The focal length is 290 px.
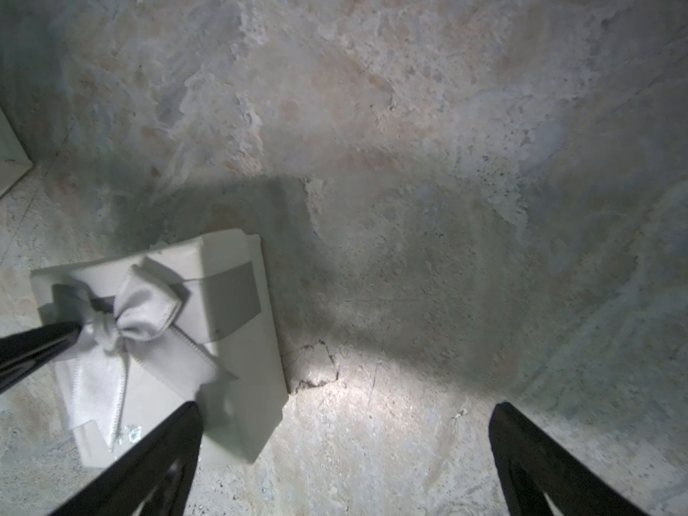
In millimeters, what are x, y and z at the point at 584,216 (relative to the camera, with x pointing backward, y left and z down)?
(-109, -90, -15)

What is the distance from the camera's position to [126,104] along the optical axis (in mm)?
138

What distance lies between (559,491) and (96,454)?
0.155 m

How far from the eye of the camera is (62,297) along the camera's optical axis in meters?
0.105

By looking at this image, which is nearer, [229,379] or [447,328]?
[229,379]

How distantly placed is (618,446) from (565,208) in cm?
8.9

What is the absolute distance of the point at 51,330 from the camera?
9.6 cm

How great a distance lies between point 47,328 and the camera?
0.316 feet

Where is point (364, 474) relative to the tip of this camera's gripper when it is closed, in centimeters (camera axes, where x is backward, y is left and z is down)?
(-3.8, -0.9, 4.3)

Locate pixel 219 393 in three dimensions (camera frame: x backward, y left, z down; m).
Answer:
(-0.097, 0.041, 0.042)

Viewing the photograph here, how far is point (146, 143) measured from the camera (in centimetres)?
13.7

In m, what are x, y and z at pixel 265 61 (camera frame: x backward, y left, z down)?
(-0.124, 0.034, -0.079)

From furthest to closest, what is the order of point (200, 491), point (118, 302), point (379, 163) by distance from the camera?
point (200, 491) > point (379, 163) > point (118, 302)

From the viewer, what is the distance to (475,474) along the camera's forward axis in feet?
0.407

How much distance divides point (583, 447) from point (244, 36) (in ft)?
0.693

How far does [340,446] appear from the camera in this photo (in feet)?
0.440

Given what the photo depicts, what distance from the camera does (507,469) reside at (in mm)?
87

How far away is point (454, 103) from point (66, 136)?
0.612ft

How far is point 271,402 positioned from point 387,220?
8.5 centimetres

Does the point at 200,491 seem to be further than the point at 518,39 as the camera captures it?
Yes

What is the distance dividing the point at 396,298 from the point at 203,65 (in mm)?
129

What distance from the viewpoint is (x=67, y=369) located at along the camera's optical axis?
0.360 feet

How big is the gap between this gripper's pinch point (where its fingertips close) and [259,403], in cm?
3.7

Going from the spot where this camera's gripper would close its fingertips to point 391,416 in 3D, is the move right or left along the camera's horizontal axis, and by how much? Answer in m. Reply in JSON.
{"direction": "right", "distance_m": 0.021}

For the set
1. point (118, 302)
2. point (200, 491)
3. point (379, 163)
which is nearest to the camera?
point (118, 302)

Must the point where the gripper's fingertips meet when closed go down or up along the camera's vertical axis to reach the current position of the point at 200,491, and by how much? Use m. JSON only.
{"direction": "down", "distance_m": 0.063}
